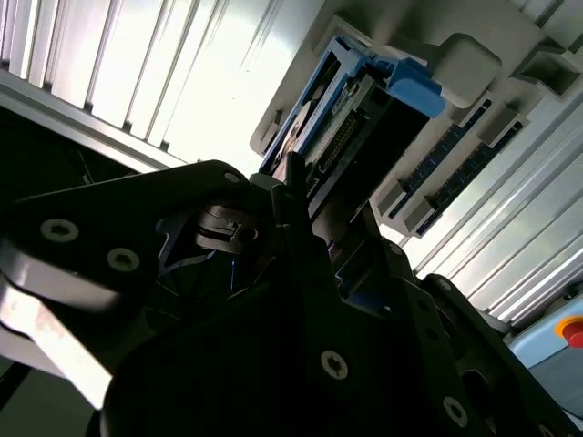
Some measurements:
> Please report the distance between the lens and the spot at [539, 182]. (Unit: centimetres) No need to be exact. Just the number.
37
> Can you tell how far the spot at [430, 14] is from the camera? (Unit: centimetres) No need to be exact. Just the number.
29
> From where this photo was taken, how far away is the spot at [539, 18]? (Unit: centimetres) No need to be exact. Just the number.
30
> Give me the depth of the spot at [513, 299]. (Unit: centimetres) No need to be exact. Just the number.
45
